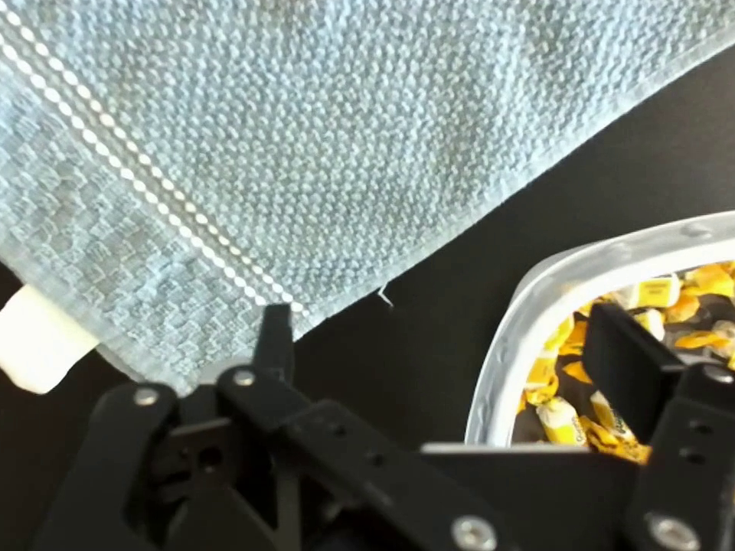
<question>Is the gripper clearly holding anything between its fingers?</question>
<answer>No, nothing is clearly held between its fingers.</answer>
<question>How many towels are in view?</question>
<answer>There is one towel.</answer>
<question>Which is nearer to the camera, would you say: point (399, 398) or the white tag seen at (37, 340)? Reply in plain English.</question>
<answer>The white tag seen at (37, 340) is closer.</answer>
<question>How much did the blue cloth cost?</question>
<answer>Can't tell from the photo.</answer>
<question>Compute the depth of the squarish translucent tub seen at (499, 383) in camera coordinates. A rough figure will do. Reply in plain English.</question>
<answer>The squarish translucent tub seen at (499, 383) sits about 19cm away.</answer>
